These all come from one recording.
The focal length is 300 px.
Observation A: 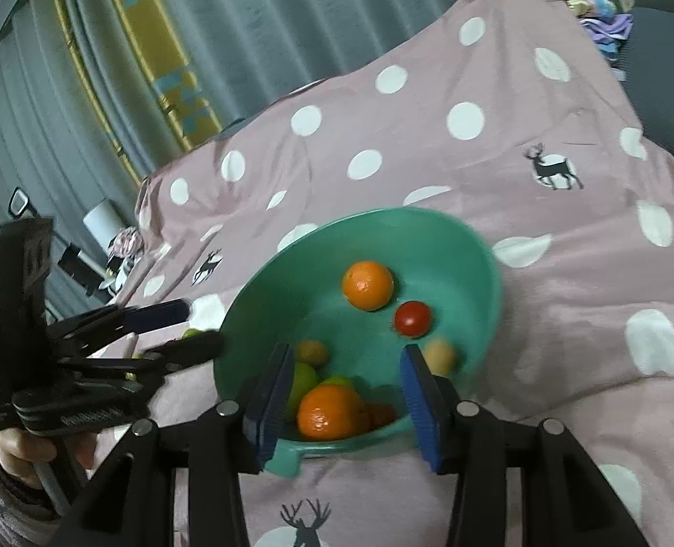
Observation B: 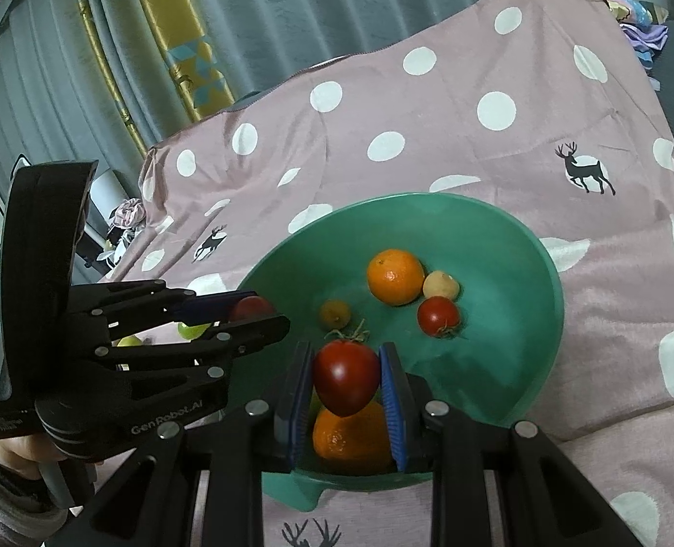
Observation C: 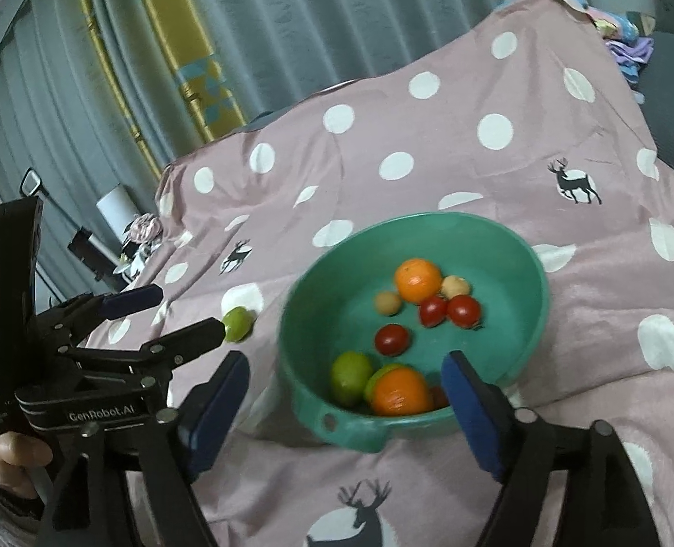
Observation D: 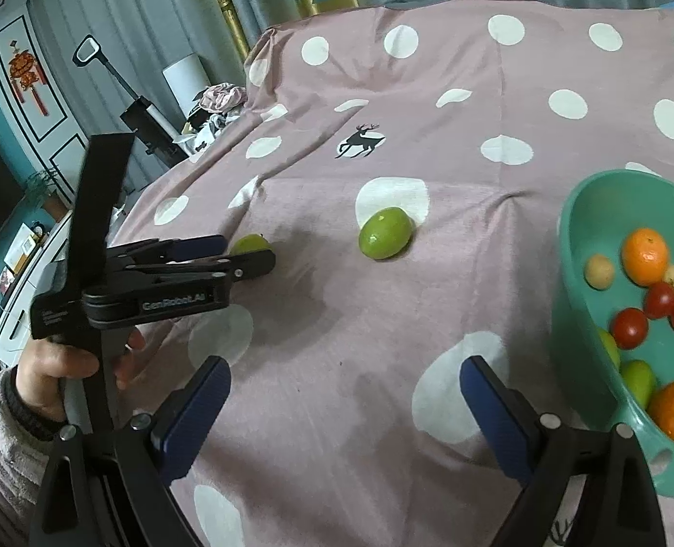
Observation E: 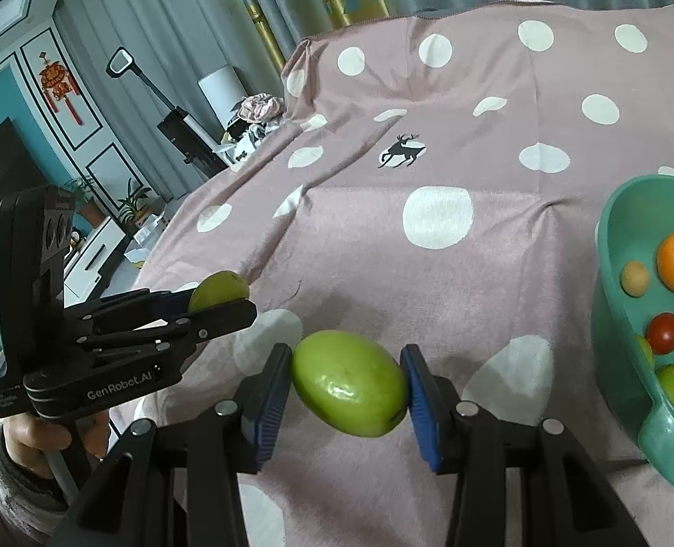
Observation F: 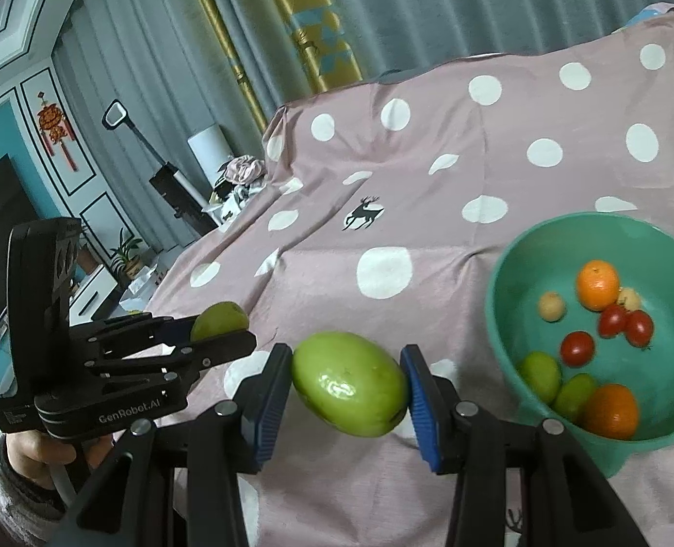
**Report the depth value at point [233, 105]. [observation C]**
1001 mm

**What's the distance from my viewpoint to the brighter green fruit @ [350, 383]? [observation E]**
92 mm

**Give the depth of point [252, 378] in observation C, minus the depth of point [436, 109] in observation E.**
-162 mm

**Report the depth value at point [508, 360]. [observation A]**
182 mm

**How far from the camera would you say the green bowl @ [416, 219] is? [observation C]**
281 mm

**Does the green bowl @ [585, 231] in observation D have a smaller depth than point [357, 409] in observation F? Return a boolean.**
false

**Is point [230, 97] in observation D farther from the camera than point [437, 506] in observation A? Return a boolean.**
true

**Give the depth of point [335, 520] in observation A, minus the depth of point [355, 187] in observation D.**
-137 mm

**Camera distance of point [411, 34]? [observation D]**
409 mm

